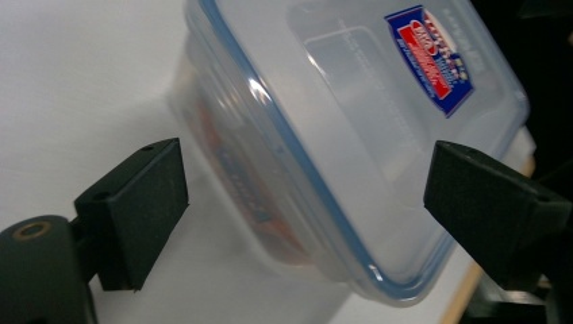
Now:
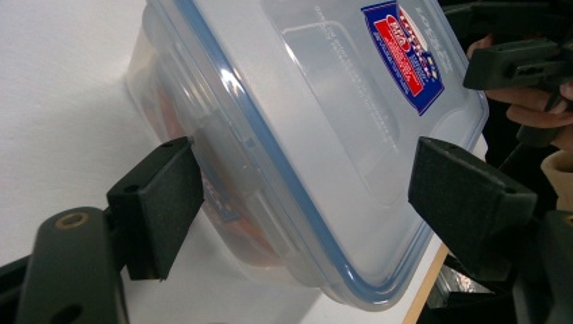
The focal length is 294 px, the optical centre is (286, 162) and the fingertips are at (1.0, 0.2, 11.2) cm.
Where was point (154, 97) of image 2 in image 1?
[194, 110]
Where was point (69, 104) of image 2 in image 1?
[122, 117]
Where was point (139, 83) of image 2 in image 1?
[181, 97]
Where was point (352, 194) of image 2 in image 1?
[378, 196]
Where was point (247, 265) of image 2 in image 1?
[280, 263]
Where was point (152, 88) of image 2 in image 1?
[192, 101]
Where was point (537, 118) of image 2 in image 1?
out of view
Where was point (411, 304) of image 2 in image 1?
[447, 306]
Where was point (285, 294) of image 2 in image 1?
[317, 292]
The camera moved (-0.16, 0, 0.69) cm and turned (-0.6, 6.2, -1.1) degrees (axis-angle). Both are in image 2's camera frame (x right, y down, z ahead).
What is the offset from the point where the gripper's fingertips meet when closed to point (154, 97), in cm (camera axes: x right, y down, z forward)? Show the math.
In image 1: (194, 110)
Lens distortion: small
With the camera's turn undone = (194, 110) rotated by (0.6, -6.2, 1.1) degrees = (159, 102)
Shift in x = 159 - 154 = 5 px, too small to triangulate
Estimated depth: about 10.6 cm
Right of the camera = (x - centre x) * depth / focal length = (154 - 286) * 10.6 / 294 = -4.8 cm
Down from the camera = (y - centre y) * depth / focal length = (97 - 162) * 10.6 / 294 = -2.3 cm
From the fingertips = (right, down, depth) - fingertips = (-4.8, -2.3, 10.6) - (1.0, 0.2, 11.2) = (-5.8, -2.5, -0.6) cm
Would closing now pinch that exact spot? no
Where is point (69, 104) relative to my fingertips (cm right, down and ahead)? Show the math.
In image 1: (122, 117)
Lens distortion: small
With the camera's turn undone = (122, 117) rotated by (0.6, -6.2, 1.1) degrees = (78, 107)
Shift in x = 78 - 69 = 9 px, too small to triangulate
Estimated depth: about 11.0 cm
Right of the camera = (x - centre x) * depth / focal length = (69 - 286) * 11.0 / 294 = -8.1 cm
Down from the camera = (y - centre y) * depth / focal length = (104 - 162) * 11.0 / 294 = -2.2 cm
From the fingertips = (right, down, depth) - fingertips = (-8.1, -2.2, 11.0) - (1.0, 0.2, 11.2) = (-9.1, -2.4, -0.2) cm
Would closing now pinch that exact spot? no
